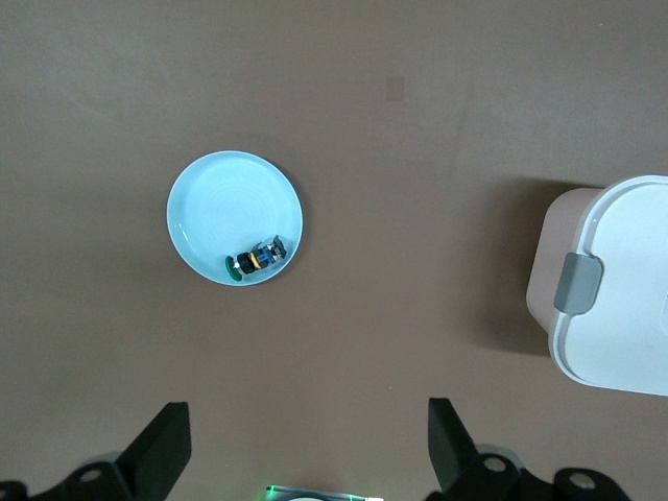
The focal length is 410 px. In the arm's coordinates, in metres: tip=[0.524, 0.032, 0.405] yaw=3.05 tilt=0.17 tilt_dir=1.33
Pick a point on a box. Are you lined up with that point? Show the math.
Box: at (626, 303)
Spot straight below the gripper: (337, 222)
Gap right in the picture ≈ 0.312 m
Gap up in the picture ≈ -0.062 m
Picture right, in the arm's axes = (cos(yaw), sin(yaw)) = (cos(3.05), sin(3.05)) = (-0.996, 0.091)
Picture up, in the arm's axes = (-sin(yaw), cos(yaw)) = (-0.091, -0.996)
Move = gap right · picture right + gap up · picture up = 0.312 · (-0.996, 0.091) + (-0.062) · (-0.091, -0.996) = (-0.305, 0.090) m
Target = tip + move = (0.524, 0.032) + (-0.305, 0.090) = (0.219, 0.122) m
Distance to move = √((-0.305)² + 0.090²) = 0.318 m
Lined up (within 0.02 m)? 0.318 ≥ 0.02, so no
